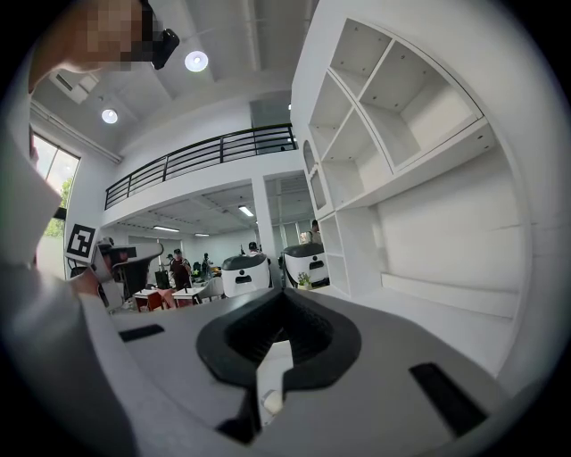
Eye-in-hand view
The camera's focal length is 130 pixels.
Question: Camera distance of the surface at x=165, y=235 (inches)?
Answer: 173.2 in

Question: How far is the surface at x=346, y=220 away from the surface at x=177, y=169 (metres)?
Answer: 3.517 m

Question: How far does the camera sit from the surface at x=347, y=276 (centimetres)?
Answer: 66.5 cm

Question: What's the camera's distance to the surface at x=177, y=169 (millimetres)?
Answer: 2460 mm

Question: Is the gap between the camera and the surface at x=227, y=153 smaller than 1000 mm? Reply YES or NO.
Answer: NO

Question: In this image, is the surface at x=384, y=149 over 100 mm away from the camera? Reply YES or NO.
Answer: YES

